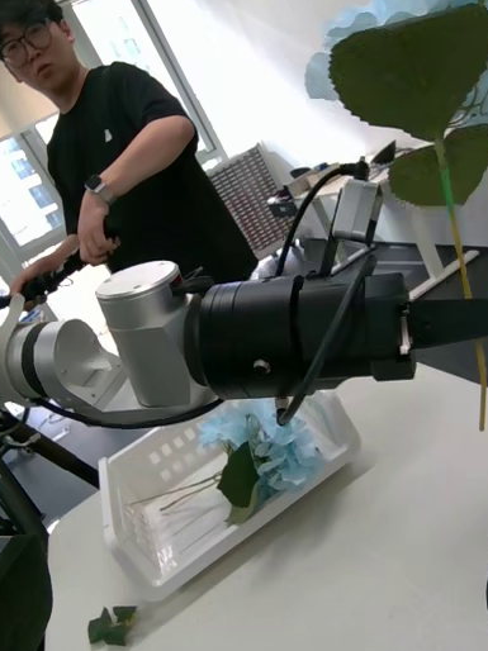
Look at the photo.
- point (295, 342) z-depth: 324 millimeters
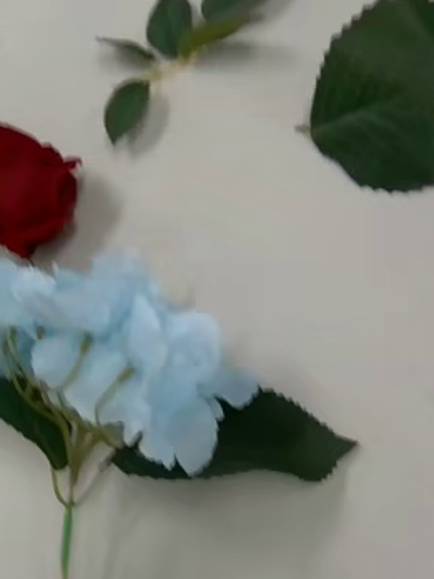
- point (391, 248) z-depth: 324 millimeters
